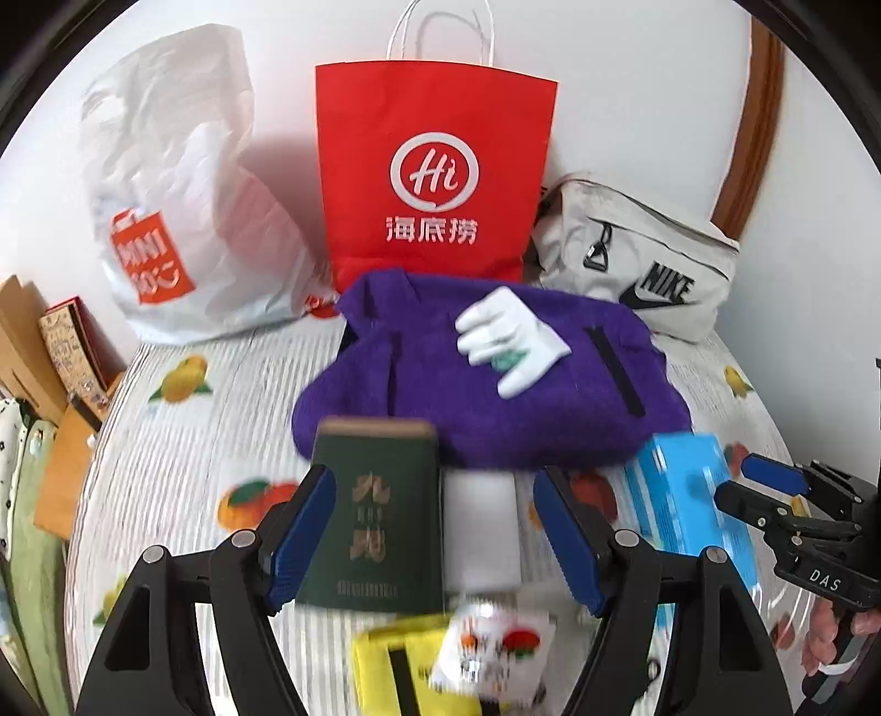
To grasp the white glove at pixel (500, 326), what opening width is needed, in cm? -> 6.9 cm
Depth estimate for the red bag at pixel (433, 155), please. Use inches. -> 10.4 in
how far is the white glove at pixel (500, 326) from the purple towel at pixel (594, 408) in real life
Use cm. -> 12.4 cm
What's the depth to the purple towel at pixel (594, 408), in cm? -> 30.6 cm
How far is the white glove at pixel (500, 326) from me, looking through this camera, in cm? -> 31.8 cm
